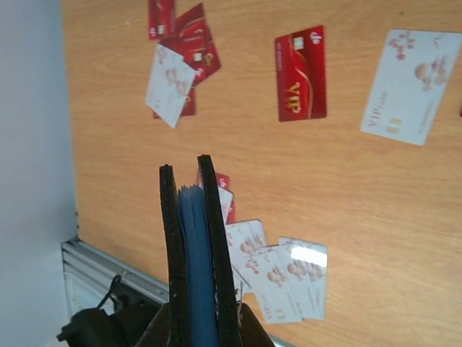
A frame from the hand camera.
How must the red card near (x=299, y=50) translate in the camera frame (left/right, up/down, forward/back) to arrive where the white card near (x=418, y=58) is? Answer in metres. right: 0.077 metres; down: 0.033 metres; back: 0.066 metres
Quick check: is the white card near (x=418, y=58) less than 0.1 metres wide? yes
